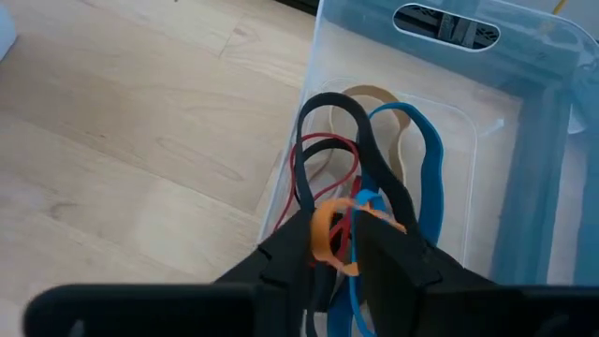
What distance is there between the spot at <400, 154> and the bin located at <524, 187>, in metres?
0.086 m
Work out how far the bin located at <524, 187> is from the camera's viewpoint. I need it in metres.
0.197 m
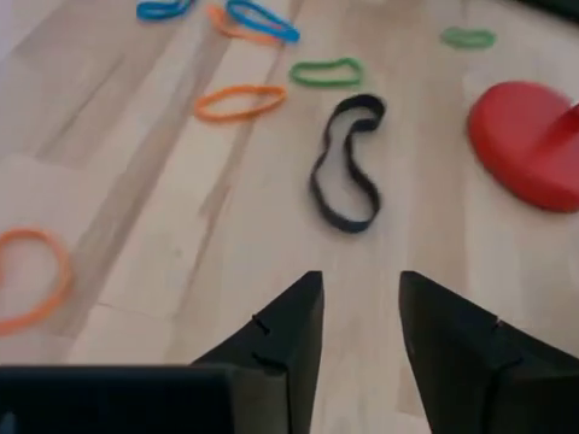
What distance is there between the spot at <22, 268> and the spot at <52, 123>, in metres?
0.107 m
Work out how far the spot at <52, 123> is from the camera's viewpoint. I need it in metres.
0.281 m
